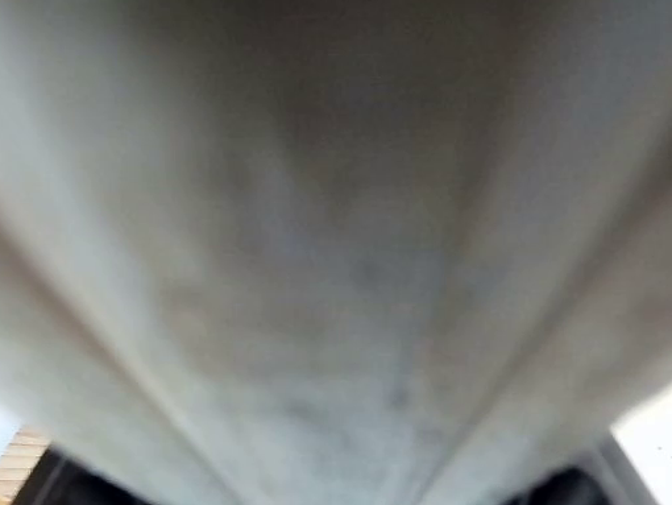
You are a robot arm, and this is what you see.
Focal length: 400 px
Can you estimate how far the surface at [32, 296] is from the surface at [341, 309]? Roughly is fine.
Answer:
I'd say 3 cm.
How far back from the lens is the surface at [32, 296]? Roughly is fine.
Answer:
It's about 3 cm away.
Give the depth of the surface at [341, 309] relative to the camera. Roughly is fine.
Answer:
3 cm, roughly.
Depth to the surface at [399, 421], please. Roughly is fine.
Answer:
Depth: 4 cm.
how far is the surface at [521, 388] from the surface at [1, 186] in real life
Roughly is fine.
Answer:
5 cm or so.
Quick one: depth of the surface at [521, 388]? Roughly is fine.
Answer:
Around 4 cm.
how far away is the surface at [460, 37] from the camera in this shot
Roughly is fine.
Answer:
I'd estimate 3 cm.
